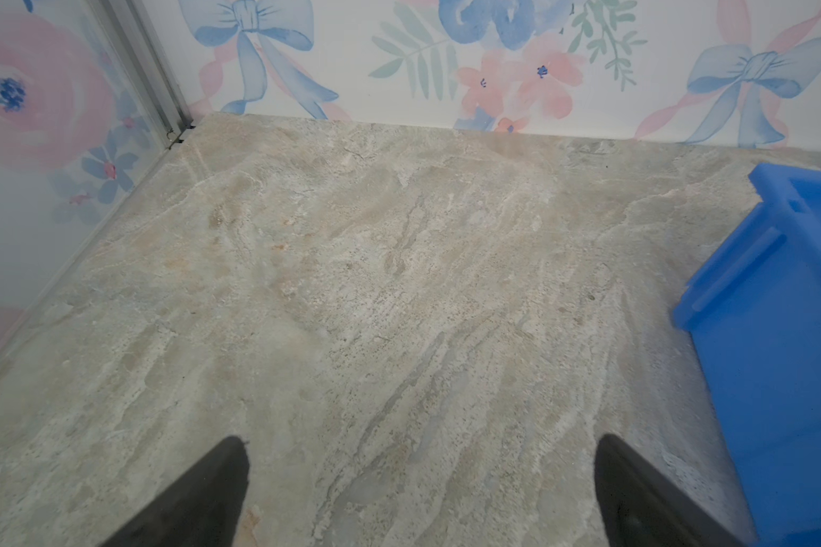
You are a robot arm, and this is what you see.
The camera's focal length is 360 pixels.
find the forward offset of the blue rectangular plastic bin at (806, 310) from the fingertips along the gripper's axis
3 in

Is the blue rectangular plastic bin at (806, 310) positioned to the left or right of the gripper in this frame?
right

